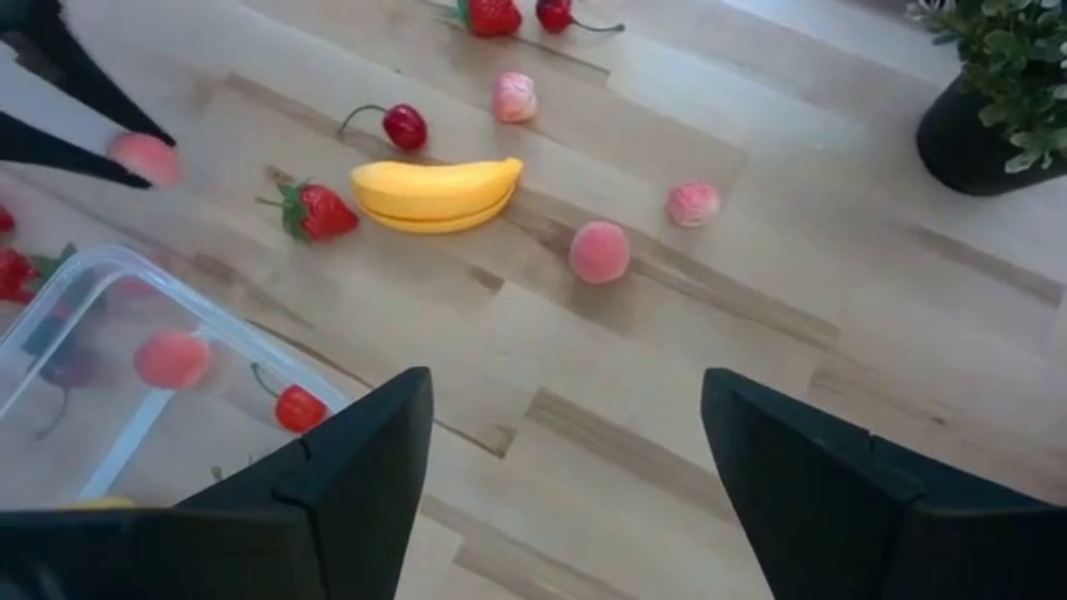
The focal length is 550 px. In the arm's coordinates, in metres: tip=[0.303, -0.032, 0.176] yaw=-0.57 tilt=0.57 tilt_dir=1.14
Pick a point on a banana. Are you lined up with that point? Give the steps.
Banana: at (420, 199)
Going straight down, the gripper lands at: (583, 404)
Gap right in the image ≈ -0.084 m
Gap up in the image ≈ 0.107 m
Image right, in the arm's axes = (cos(yaw), sin(yaw)) = (cos(-0.57), sin(-0.57)) = (0.842, -0.540)
Image up, in the arm's axes = (-sin(yaw), cos(yaw)) = (0.540, 0.842)
Move = gap right × image right + gap up × image up = -0.084 × (0.842, -0.540) + 0.107 × (0.540, 0.842) = (-0.013, 0.135) m
New position = tip + move = (0.303, -0.032) + (-0.013, 0.135) = (0.290, 0.103) m
Length of the move = √((-0.013)² + 0.135²) = 0.136 m
Lined up (within 0.02 m)? 0.136 ≥ 0.02, so no
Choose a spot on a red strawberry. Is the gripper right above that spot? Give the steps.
Red strawberry: at (320, 217)
Going straight down, the gripper lands at: (583, 404)
Gap right in the image ≈ -0.139 m
Gap up in the image ≈ 0.098 m
Image right, in the arm's axes = (cos(yaw), sin(yaw)) = (cos(-0.57), sin(-0.57)) = (0.842, -0.540)
Image up, in the arm's axes = (-sin(yaw), cos(yaw)) = (0.540, 0.842)
Move = gap right × image right + gap up × image up = -0.139 × (0.842, -0.540) + 0.098 × (0.540, 0.842) = (-0.064, 0.158) m
New position = tip + move = (0.303, -0.032) + (-0.064, 0.158) = (0.239, 0.126) m
Length of the move = √((-0.064)² + 0.158²) = 0.170 m
Lined up (within 0.02 m)? 0.170 ≥ 0.02, so no
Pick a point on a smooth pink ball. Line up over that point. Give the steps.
Smooth pink ball: at (597, 247)
Going straight down, the gripper lands at: (583, 404)
Gap right in the image ≈ 0.009 m
Gap up in the image ≈ 0.080 m
Image right, in the arm's axes = (cos(yaw), sin(yaw)) = (cos(-0.57), sin(-0.57)) = (0.842, -0.540)
Image up, in the arm's axes = (-sin(yaw), cos(yaw)) = (0.540, 0.842)
Move = gap right × image right + gap up × image up = 0.009 × (0.842, -0.540) + 0.080 × (0.540, 0.842) = (0.051, 0.062) m
New position = tip + move = (0.303, -0.032) + (0.051, 0.062) = (0.354, 0.030) m
Length of the move = √(0.051² + 0.062²) = 0.080 m
Lined up to begin with (within 0.02 m)? 0.080 ≥ 0.02, so no
